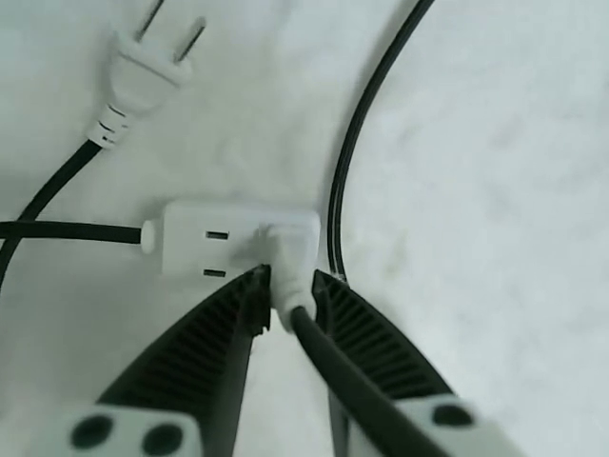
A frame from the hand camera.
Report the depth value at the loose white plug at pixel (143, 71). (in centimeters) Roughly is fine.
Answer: Looks like 13 centimeters.
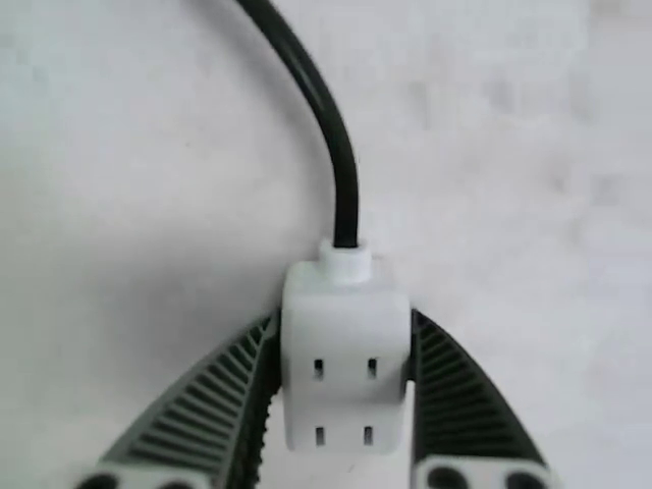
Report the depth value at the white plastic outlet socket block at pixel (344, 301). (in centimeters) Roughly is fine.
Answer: Looks like 11 centimeters.
